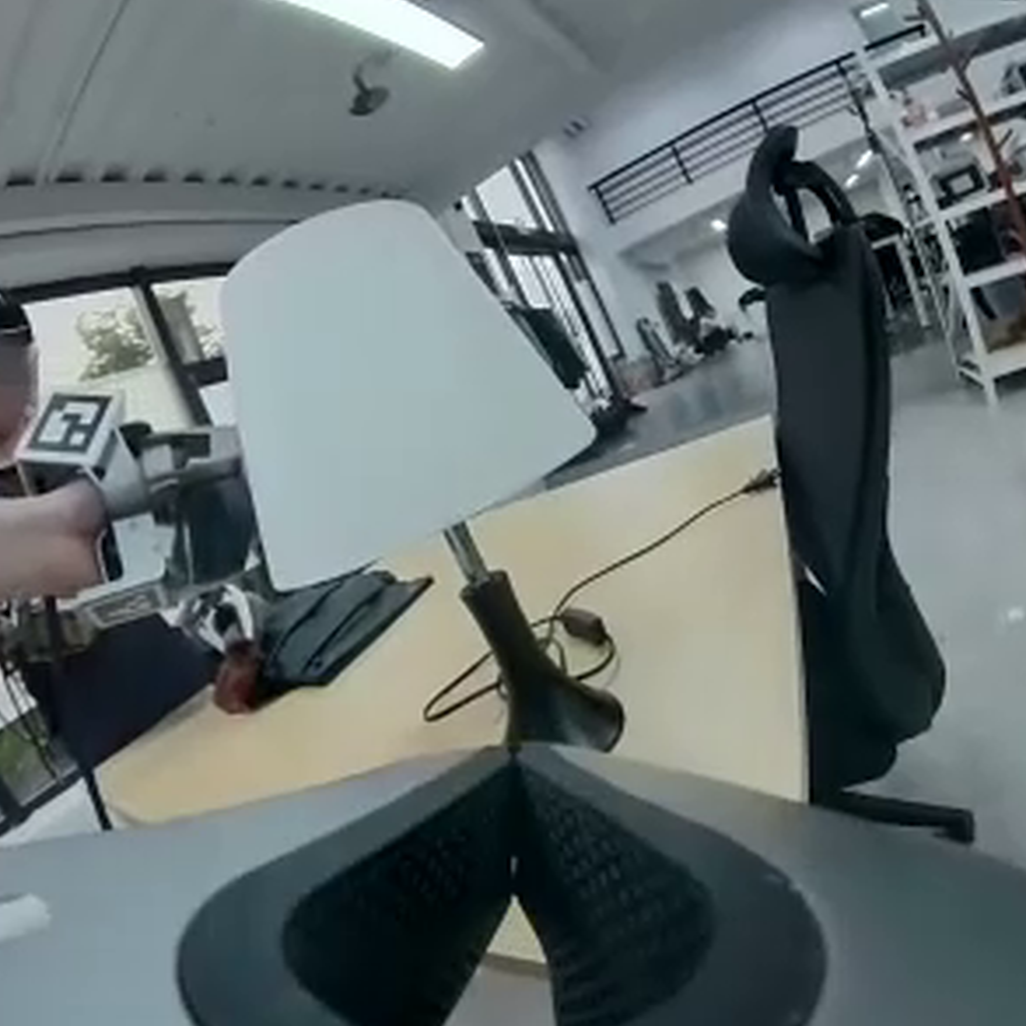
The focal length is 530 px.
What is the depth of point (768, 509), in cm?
57.6
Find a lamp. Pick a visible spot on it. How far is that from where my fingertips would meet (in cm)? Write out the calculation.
Where the fingertips would meet: pixel (482, 735), depth: about 10.7 cm
Lamp: pixel (407, 393), depth: about 23.2 cm
Forward = object depth - fingertip depth = 23.2 - 10.7 = 12.5 cm
Right of the fingertips: about -4.1 cm
Down from the fingertips: about -9.5 cm
Distance = sqrt(forward^2 + right^2 + down^2) = sqrt(12.5^2 + (-4.1)^2 + (-9.5)^2) = 16.2 cm
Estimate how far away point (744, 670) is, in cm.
34.0
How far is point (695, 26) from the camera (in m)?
2.651
